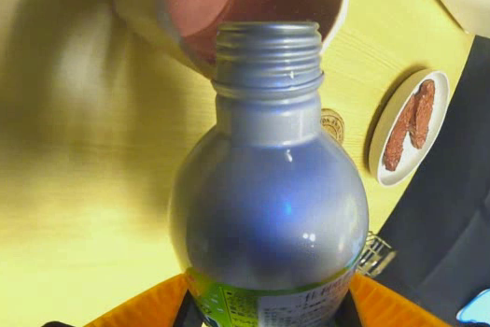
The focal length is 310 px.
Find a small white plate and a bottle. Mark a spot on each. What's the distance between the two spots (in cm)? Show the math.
Small white plate: pixel (413, 155), depth ≈ 48.9 cm
Bottle: pixel (267, 199), depth ≈ 7.2 cm
Gap in the image plane ≈ 24.9 cm
Depth gap = 48.9 - 7.2 = 41.7 cm
Distance = sqrt(gap in the image plane^2 + depth gap^2) = sqrt(24.9^2 + 41.7^2) = 48.6 cm
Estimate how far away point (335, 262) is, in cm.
7.8
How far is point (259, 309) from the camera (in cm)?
8.2
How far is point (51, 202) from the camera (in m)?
0.200
